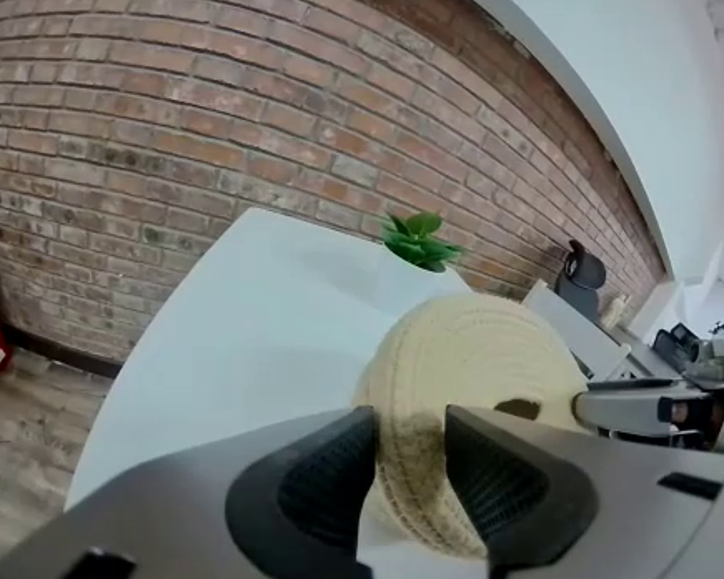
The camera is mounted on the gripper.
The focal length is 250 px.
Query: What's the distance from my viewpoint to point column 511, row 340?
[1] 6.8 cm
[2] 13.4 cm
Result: 2
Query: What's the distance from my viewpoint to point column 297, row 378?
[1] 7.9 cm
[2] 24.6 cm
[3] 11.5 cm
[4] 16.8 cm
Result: 2
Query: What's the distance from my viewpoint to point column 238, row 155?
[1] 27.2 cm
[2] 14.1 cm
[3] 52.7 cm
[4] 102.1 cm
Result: 3
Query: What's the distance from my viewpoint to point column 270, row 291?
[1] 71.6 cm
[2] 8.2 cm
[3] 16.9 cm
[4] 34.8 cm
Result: 4
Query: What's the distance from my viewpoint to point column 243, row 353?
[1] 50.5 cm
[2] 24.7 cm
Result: 2
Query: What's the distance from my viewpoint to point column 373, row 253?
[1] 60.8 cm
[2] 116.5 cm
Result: 1
